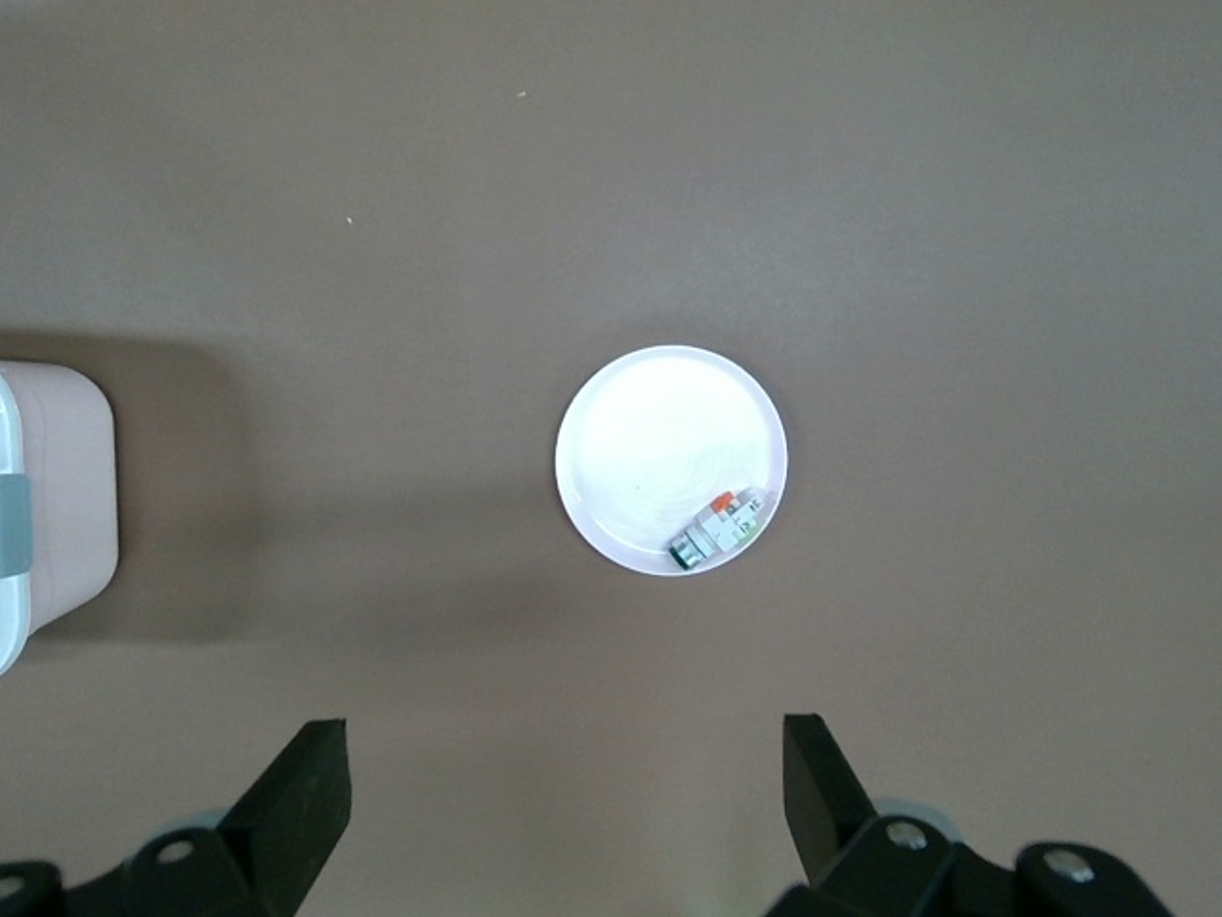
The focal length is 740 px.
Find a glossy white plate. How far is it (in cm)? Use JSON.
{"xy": [638, 459], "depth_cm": 60.1}
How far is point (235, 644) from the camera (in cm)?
62.3
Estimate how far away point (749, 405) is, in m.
0.59
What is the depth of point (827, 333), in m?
0.59
